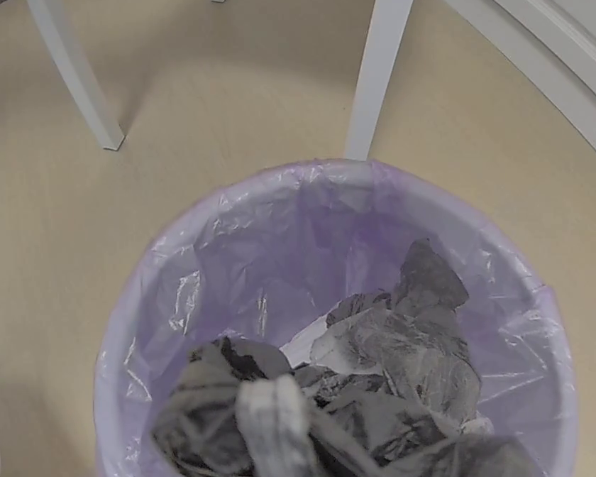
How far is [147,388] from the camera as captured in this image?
16.6cm

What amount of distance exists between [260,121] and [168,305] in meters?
0.394

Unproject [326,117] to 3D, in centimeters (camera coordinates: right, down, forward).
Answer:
(3.6, -17.5, 52.5)

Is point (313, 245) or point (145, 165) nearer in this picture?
point (313, 245)

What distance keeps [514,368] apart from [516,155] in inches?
18.06

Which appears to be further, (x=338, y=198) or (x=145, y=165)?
(x=145, y=165)

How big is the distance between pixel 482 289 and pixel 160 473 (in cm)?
18.6

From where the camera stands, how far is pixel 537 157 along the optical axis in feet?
1.663

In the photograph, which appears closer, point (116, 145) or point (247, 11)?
point (116, 145)

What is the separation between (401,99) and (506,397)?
1.623 ft

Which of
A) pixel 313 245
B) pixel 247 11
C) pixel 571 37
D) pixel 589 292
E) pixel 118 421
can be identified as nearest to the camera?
pixel 118 421

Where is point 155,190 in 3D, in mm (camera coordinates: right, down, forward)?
(-183, -60, 474)

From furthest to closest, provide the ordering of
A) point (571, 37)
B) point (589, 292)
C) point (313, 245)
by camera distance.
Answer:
point (571, 37) → point (589, 292) → point (313, 245)

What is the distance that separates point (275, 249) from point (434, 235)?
92 mm

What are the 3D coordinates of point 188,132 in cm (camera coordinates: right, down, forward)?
(-15.6, -14.5, 51.3)

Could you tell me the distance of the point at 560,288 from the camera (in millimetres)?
411

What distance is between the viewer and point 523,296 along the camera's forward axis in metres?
0.170

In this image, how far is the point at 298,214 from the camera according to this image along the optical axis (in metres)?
0.207

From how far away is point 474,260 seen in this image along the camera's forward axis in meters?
0.188

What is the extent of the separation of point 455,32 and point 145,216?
2.154ft

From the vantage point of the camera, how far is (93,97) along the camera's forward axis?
0.420 metres

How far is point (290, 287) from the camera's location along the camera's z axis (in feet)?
0.787

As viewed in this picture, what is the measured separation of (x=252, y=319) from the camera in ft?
0.801
